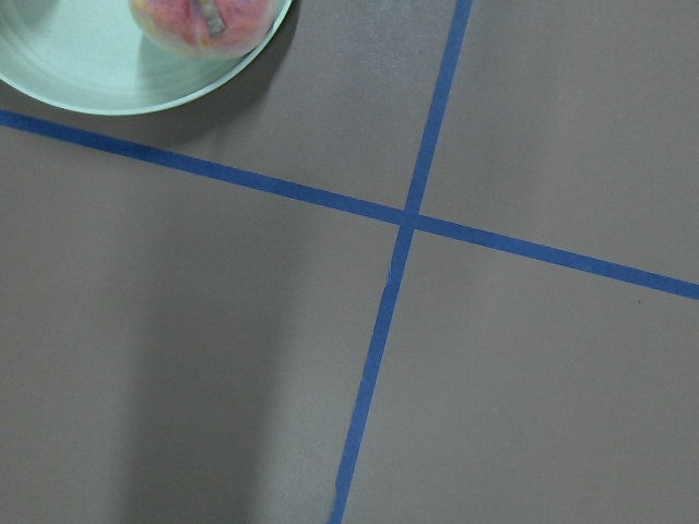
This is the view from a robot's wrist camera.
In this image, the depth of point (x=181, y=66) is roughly 0.322 m.
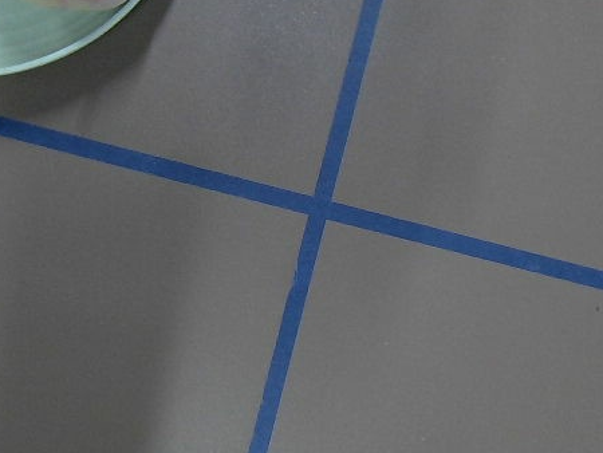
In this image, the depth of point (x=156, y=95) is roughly 0.335 m.
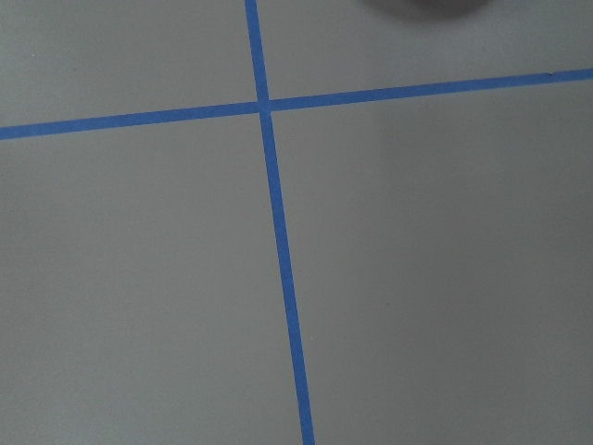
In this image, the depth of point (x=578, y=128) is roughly 0.405 m.
